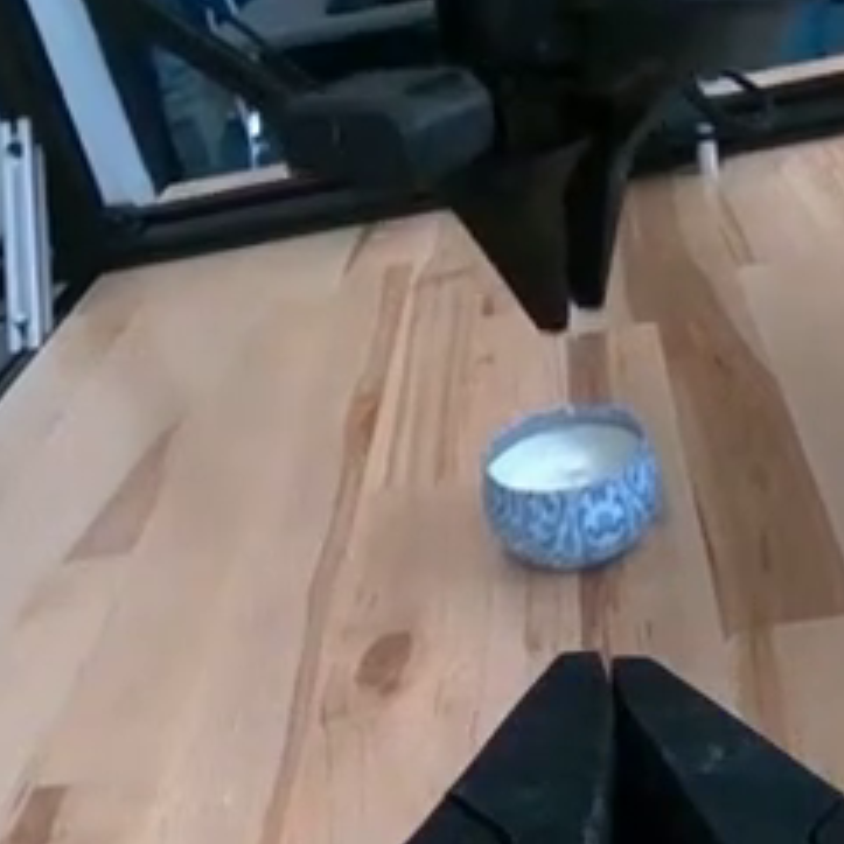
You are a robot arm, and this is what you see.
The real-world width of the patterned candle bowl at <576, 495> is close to 6.1 cm.
